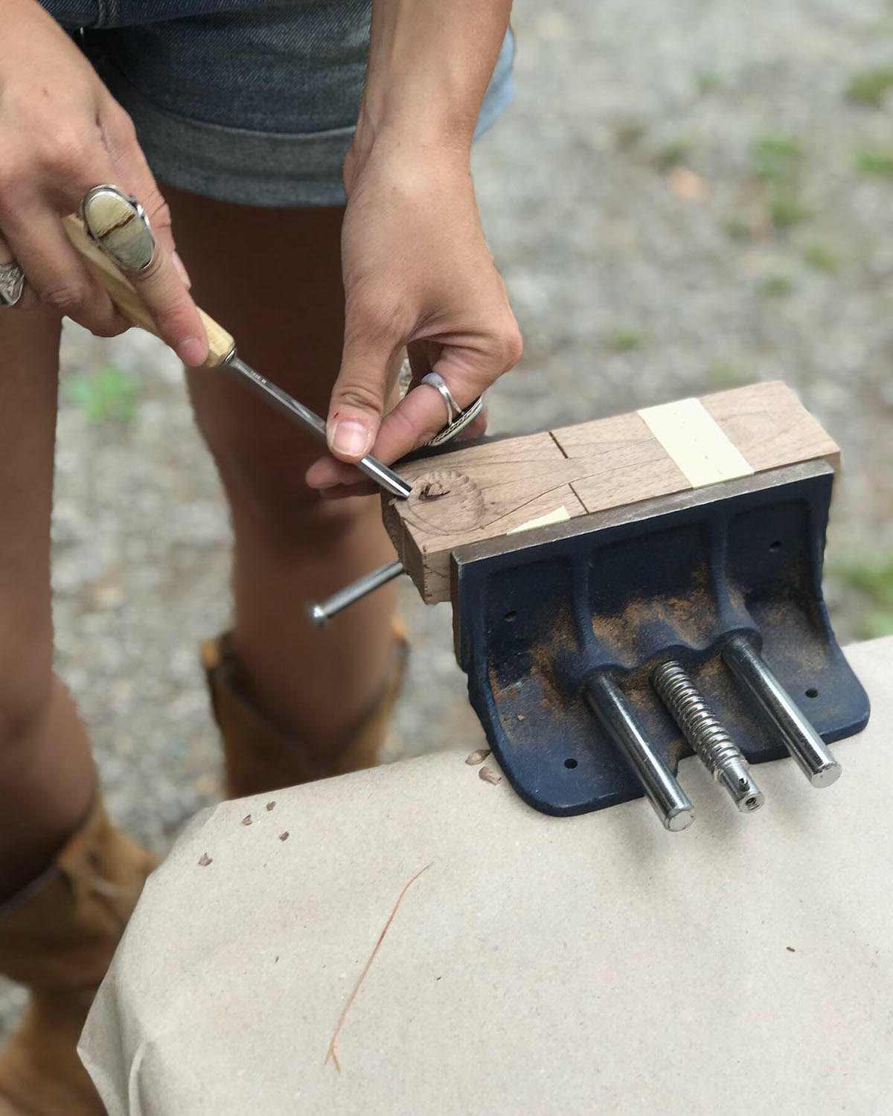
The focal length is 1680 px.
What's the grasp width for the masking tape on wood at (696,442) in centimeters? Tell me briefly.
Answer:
3 centimetres
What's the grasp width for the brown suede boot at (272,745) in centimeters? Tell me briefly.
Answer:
12 centimetres
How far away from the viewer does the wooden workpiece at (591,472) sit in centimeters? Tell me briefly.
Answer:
Depth: 78 centimetres.
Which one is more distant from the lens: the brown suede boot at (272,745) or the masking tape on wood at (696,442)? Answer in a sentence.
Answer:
The more distant is the brown suede boot.
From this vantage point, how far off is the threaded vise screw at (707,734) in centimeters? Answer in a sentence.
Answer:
Its depth is about 73 centimetres.
